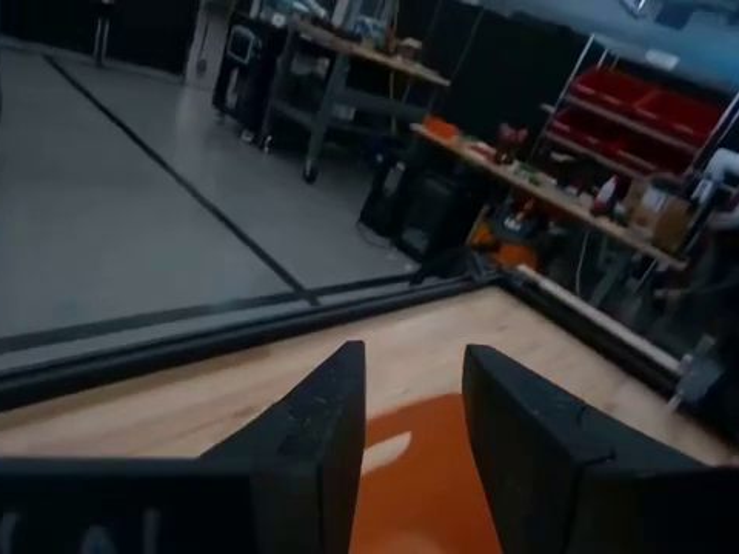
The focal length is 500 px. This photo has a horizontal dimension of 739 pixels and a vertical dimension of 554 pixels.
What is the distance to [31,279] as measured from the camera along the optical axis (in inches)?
68.43

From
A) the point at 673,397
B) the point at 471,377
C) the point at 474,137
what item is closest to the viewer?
the point at 471,377

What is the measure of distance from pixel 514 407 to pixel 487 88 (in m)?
4.890

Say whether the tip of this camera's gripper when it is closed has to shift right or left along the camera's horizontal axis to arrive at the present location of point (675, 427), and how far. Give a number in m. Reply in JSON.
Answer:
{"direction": "right", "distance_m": 0.387}

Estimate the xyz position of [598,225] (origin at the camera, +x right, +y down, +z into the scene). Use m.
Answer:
(1.308, -0.295, 2.827)

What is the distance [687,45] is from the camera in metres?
3.594

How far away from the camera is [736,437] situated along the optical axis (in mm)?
652

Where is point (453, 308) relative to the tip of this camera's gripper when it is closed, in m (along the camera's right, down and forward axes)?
(0.108, 0.025, 0.599)

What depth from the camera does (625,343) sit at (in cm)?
77.6

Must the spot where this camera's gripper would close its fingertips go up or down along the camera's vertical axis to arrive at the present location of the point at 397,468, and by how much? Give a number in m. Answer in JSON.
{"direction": "down", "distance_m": 0.094}

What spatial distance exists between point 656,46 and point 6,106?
448.0cm

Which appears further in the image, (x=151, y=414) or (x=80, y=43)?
(x=80, y=43)

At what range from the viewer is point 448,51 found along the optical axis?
465.3 cm

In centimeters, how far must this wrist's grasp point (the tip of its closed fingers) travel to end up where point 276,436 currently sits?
5.0

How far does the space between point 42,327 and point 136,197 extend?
1.217 meters

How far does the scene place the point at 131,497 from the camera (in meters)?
0.034

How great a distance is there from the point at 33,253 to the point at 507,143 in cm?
274.5

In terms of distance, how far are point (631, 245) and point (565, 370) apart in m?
2.436

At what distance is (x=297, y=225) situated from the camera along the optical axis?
10.271ft

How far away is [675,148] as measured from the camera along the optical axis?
11.629 feet

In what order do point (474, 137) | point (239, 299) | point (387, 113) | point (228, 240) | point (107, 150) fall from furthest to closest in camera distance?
point (387, 113), point (474, 137), point (107, 150), point (228, 240), point (239, 299)

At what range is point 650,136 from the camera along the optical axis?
12.012 feet

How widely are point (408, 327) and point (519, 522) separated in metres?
0.534

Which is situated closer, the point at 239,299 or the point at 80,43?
the point at 239,299

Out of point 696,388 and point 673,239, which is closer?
point 696,388

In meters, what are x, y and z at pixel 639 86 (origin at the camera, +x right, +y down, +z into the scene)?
(2.068, -1.454, 3.768)

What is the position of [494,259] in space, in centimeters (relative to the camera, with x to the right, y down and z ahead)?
(76.6, -10.7, 303.5)
